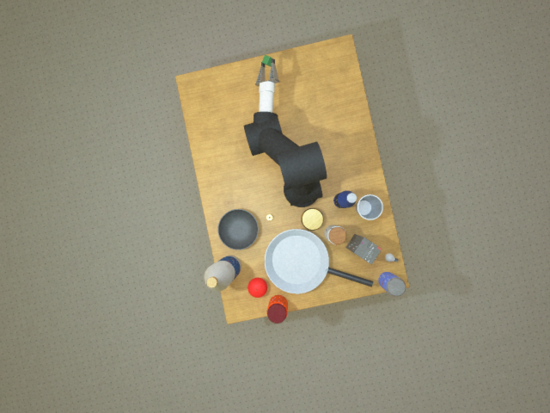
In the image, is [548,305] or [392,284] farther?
[548,305]

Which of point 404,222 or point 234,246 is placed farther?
point 404,222

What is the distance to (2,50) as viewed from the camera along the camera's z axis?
2199mm

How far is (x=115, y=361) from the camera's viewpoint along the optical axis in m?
2.124

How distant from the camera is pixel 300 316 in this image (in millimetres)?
2072

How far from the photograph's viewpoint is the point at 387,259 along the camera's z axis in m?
1.280

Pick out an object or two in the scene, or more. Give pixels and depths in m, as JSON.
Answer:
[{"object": "bottle", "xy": [345, 200], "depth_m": 1.132}, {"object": "cup", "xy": [369, 206], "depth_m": 1.308}, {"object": "jar", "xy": [278, 309], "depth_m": 1.192}]

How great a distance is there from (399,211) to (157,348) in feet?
5.550

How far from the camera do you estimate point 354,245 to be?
119.1 cm

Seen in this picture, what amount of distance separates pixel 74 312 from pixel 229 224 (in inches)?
57.92

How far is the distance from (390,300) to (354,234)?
3.126 ft

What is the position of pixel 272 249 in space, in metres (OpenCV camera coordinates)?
(-0.008, 0.166, 1.314)

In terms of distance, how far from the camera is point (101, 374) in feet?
6.979

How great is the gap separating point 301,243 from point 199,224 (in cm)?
97.5

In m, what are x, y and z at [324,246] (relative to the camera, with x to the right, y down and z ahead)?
(0.183, 0.148, 1.273)

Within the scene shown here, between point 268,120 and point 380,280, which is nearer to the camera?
point 268,120

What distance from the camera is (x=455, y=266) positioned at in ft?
6.666

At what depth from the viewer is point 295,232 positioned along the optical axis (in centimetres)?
129.9
